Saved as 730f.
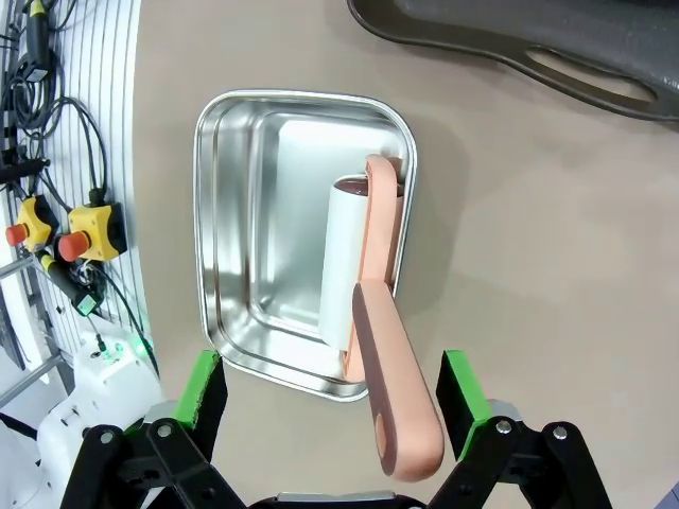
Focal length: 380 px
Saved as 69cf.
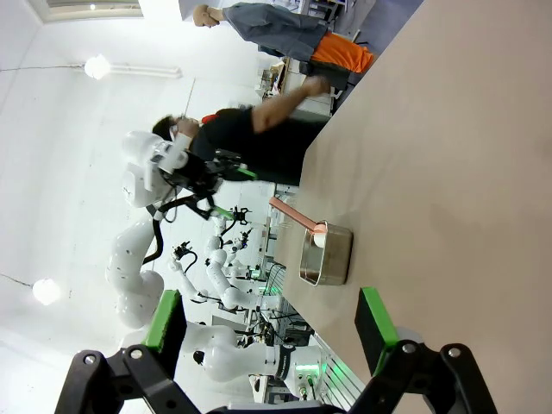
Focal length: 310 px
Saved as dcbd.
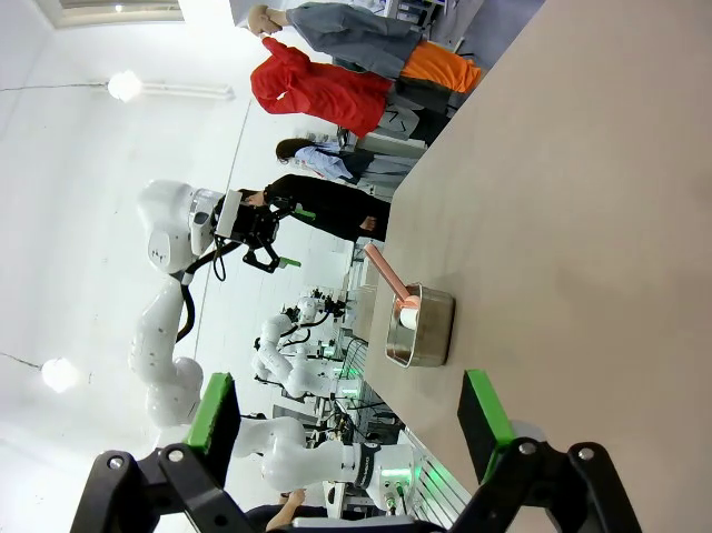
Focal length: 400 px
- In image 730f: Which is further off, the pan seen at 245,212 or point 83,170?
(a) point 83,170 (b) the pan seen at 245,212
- (a)
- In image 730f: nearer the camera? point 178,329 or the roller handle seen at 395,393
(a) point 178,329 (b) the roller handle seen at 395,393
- (b)
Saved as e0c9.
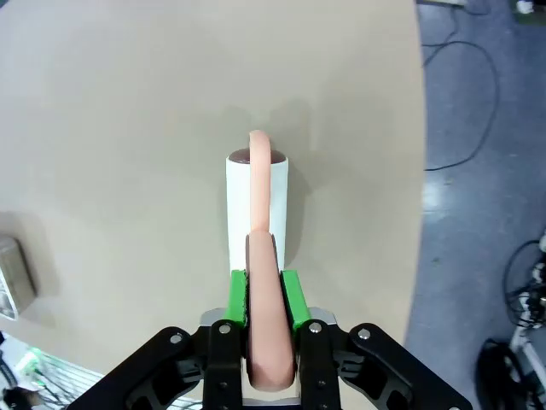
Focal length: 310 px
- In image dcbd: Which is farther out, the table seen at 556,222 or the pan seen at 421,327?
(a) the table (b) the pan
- (b)
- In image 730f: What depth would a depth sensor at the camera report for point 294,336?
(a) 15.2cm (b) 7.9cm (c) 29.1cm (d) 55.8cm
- (c)
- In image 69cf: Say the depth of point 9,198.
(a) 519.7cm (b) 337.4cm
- (b)
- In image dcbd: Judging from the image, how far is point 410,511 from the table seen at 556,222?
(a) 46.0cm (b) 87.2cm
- (b)
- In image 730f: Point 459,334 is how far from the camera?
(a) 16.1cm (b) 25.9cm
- (b)
